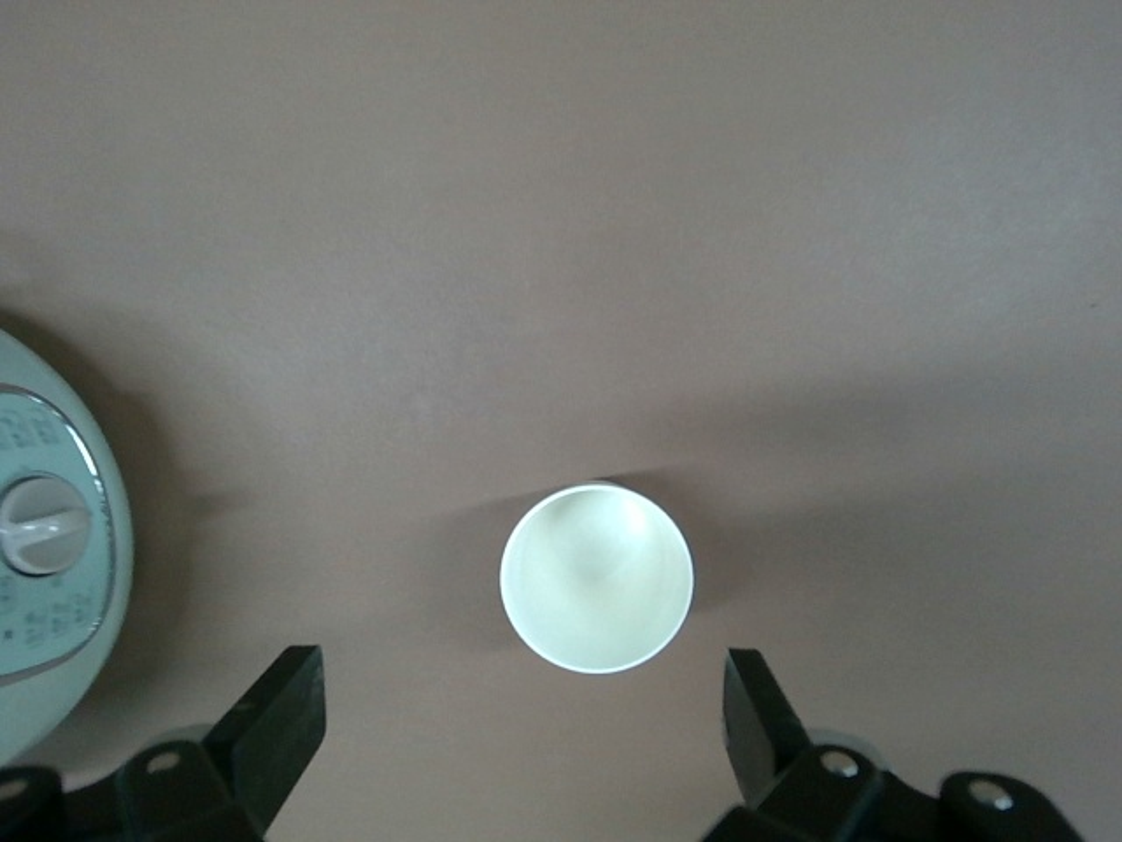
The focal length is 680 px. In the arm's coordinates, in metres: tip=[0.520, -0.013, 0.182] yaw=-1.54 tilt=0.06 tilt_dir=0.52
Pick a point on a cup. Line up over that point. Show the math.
Cup: at (598, 569)
Spot straight below the gripper: (556, 544)
Offset right in the image: about 0.021 m
Offset up in the image: about -0.016 m
Image right, in the arm's axes = (cos(yaw), sin(yaw)) = (cos(-1.54), sin(-1.54)) = (0.031, -1.000)
Image up, in the arm's axes = (-sin(yaw), cos(yaw)) = (1.000, 0.031)
Move = offset right * image right + offset up * image up = 0.021 * (0.031, -1.000) + (-0.016) * (1.000, 0.031) = (-0.015, -0.021) m
New position = tip + move = (0.520, -0.013) + (-0.015, -0.021) = (0.505, -0.034) m
Distance to move = sqrt((-0.015)^2 + (-0.021)^2) = 0.026 m
Lined up already (within 0.02 m)? 0.026 >= 0.02, so no
